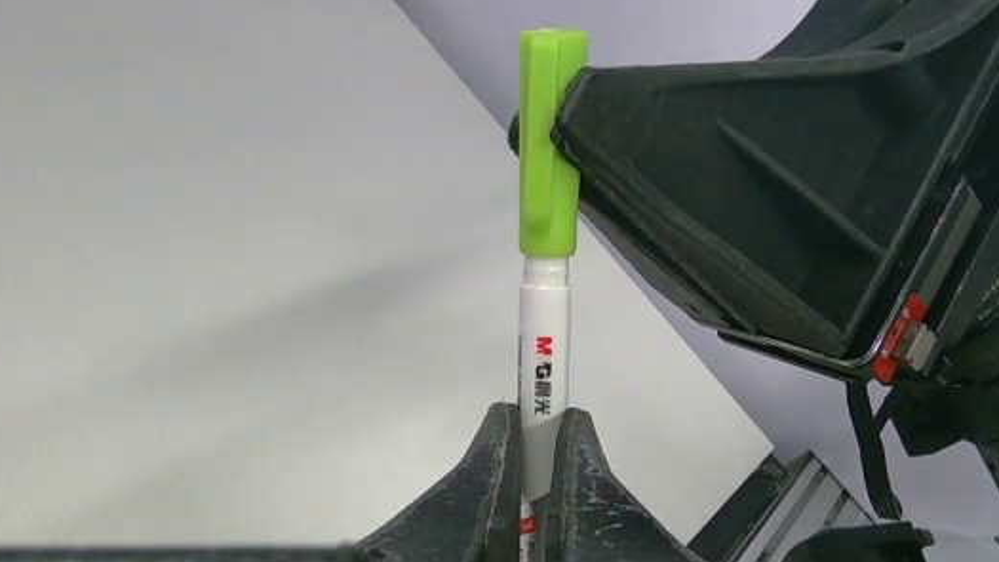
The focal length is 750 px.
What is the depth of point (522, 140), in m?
0.138
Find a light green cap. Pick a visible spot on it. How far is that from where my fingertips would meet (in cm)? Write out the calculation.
Where the fingertips would meet: pixel (584, 434), depth ~ 14.9 cm
Light green cap: pixel (545, 147), depth ~ 13.6 cm
Forward = object depth - fingertip depth = 13.6 - 14.9 = -1.3 cm
Right of the fingertips ~ -0.7 cm
Down from the fingertips ~ -5.4 cm
Total distance = sqrt(forward**2 + right**2 + down**2) = sqrt((-1.3)**2 + (-0.7)**2 + (-5.4)**2) = 5.6 cm
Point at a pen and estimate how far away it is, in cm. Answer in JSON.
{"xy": [545, 343], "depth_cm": 13.6}
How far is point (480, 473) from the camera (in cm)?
10.7
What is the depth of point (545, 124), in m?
0.135
